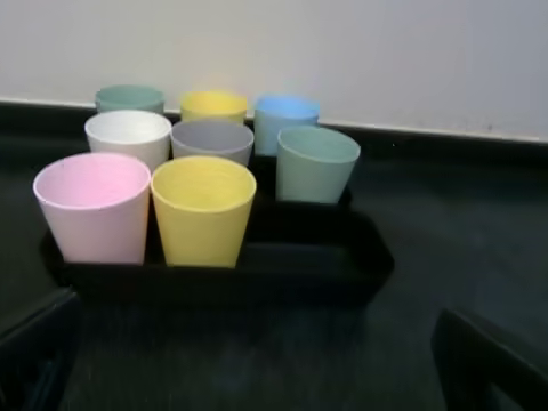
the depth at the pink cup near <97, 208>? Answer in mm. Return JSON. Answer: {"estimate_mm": 215}
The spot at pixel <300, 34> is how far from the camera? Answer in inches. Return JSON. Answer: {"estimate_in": 17.5}
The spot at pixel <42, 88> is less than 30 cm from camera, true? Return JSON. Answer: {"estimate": false}
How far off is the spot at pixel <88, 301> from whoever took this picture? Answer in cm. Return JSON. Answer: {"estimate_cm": 26.3}
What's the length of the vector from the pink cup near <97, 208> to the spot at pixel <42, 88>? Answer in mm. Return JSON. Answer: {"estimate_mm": 322}
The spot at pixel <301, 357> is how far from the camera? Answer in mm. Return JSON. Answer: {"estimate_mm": 258}
